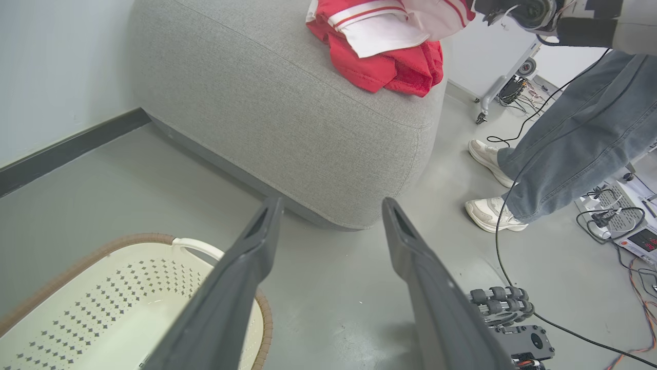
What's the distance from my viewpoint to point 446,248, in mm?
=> Point 446,248 sits 670 millimetres from the camera.
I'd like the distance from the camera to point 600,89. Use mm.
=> The camera is separated from point 600,89 by 613 millimetres.
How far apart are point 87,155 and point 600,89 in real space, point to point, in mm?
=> Point 87,155 and point 600,89 sit about 1246 millimetres from each other.
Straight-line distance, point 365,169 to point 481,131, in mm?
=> The actual distance between point 365,169 and point 481,131 is close to 1260 millimetres.
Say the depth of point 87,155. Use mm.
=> From where the picture was taken, point 87,155 is about 477 millimetres away.
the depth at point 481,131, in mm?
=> From where the picture was taken, point 481,131 is about 1322 millimetres away.
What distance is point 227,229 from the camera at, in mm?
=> Point 227,229 has a depth from the camera of 504 millimetres.
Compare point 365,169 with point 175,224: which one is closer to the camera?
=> Point 365,169 and point 175,224 differ in depth, and the closer of them is point 365,169.
